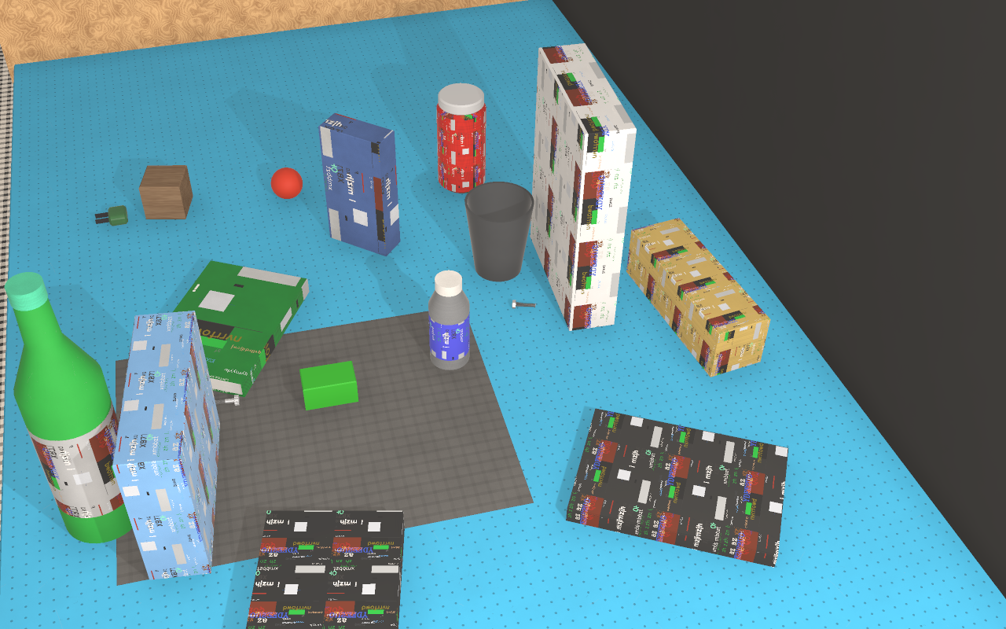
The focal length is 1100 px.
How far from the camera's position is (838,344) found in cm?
126.0

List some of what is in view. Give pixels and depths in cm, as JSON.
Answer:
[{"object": "cube", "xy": [166, 192], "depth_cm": 144.6}, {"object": "bottle", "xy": [67, 417], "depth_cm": 96.8}]

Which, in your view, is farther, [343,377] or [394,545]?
[343,377]

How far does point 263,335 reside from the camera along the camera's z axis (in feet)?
4.20

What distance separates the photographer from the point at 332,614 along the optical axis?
0.99 m

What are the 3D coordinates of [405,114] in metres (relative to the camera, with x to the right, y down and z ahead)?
(-0.148, -0.305, 1.685)

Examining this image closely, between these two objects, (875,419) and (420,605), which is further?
(875,419)

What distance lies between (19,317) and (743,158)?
2.875 feet

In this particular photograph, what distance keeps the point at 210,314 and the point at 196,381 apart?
0.25m

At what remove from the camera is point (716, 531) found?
42.67 inches

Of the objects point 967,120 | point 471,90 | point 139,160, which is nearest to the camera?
point 967,120

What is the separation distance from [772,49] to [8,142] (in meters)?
2.31

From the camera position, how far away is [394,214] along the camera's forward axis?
140.9 centimetres

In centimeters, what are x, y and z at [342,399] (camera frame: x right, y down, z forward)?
(-17.8, 9.3, 122.2)

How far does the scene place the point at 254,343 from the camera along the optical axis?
4.165 ft

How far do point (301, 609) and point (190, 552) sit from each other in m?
0.12

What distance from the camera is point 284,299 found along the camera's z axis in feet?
4.36

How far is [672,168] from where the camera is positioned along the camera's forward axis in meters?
1.59
